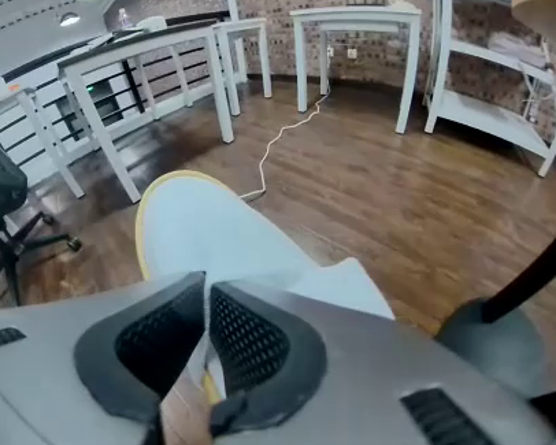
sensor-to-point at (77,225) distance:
79.0 centimetres
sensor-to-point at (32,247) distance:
51.5 centimetres
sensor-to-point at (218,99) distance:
104.0 centimetres
